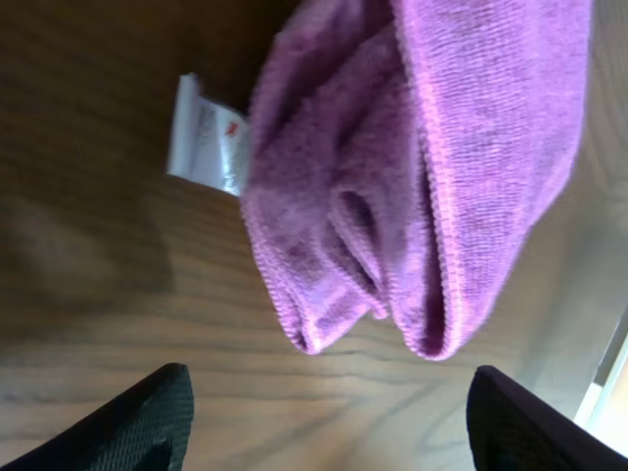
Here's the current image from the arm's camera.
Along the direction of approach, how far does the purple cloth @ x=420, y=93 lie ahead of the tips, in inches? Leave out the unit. 1.5
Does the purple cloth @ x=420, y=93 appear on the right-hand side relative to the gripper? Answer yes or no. yes
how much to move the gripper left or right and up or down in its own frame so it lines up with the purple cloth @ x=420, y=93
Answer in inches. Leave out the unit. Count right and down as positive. [0.9, -2.3]
